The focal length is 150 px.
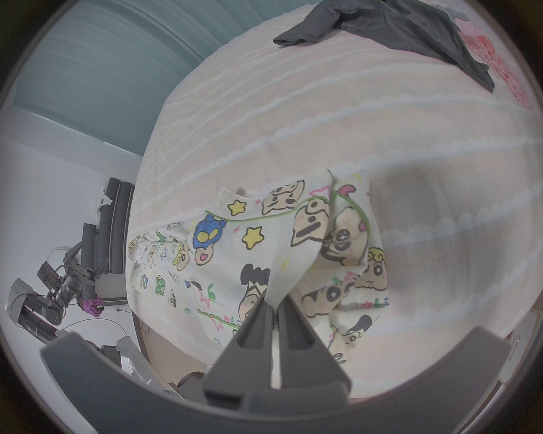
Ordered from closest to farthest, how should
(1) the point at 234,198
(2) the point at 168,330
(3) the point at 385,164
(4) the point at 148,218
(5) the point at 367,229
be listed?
(5) the point at 367,229 < (3) the point at 385,164 < (1) the point at 234,198 < (2) the point at 168,330 < (4) the point at 148,218

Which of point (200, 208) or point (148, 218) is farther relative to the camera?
point (148, 218)

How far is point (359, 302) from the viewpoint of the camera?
0.106 m

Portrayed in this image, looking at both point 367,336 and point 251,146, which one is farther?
point 251,146

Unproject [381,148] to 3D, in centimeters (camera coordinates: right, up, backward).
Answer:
(11.5, 7.1, -12.1)

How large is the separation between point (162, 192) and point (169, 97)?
101.2 centimetres

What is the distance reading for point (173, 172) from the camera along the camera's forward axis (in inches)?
12.90

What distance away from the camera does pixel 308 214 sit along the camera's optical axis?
0.318 ft

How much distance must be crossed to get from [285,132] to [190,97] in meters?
0.577

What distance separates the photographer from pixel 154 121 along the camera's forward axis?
128.7 centimetres

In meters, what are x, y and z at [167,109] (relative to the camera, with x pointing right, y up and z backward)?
(-0.603, 0.626, -0.620)

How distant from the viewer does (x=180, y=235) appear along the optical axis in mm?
219

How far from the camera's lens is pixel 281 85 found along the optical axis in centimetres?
20.7

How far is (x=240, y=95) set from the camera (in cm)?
25.8

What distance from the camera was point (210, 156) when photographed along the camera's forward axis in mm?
254

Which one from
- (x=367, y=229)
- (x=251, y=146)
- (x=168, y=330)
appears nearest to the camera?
(x=367, y=229)

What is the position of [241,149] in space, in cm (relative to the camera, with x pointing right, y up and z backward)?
(-4.7, 10.7, -21.6)

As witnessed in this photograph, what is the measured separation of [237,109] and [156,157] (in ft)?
1.393

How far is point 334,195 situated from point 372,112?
13.1cm

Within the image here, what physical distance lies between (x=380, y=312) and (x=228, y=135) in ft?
1.065

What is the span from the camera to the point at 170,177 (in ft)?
1.077

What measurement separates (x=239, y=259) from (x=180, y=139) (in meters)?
0.426

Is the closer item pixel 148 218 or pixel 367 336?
pixel 367 336
